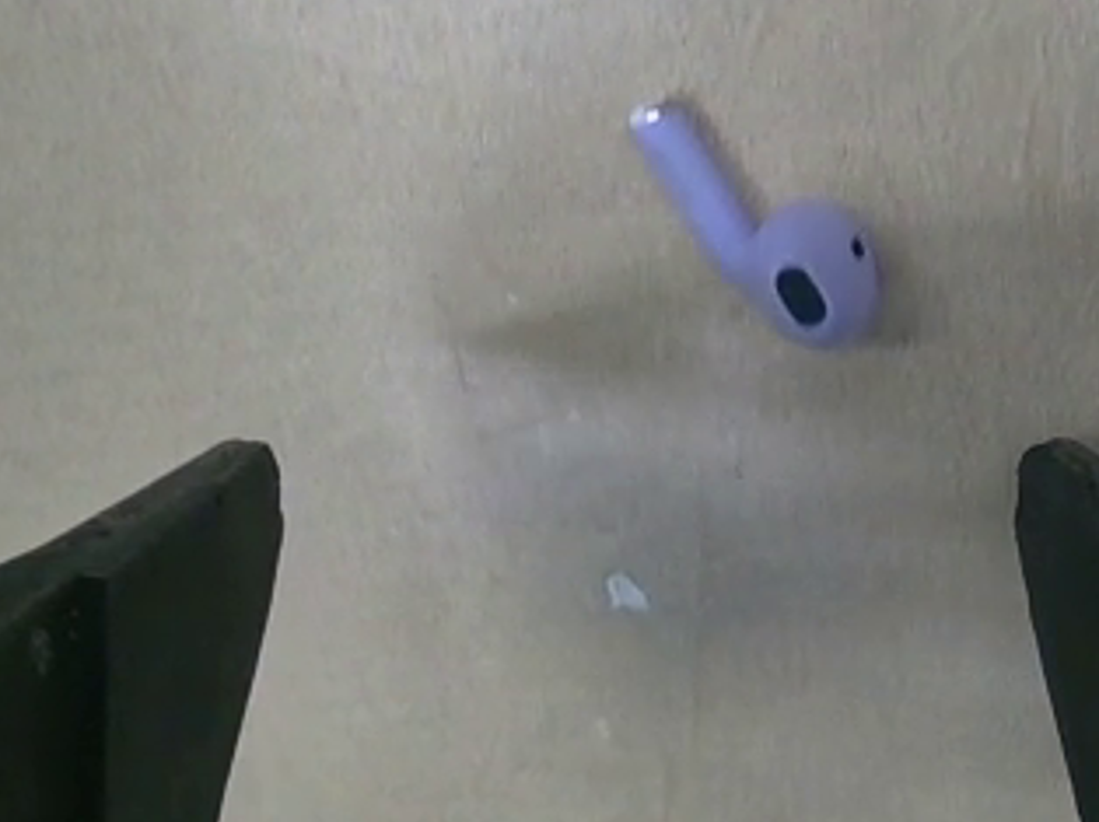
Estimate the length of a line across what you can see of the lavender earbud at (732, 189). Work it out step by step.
Real size ≈ 3.4 cm
Endpoints: (648, 105), (870, 328)
Size in pixels = √((870 − 648)² + (328 − 105)²) = 315 px
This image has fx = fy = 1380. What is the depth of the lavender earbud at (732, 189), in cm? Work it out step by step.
Depth = focal length × real size / size in pixels = 1380 × 3.4 / 315 = 14.9 cm
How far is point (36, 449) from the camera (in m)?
0.196
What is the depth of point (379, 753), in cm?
19.7
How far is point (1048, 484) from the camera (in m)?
0.142
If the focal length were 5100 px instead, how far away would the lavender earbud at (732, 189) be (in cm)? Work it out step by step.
Depth = focal length × real size / size in pixels = 5100 × 3.4 / 315 = 55.0 cm
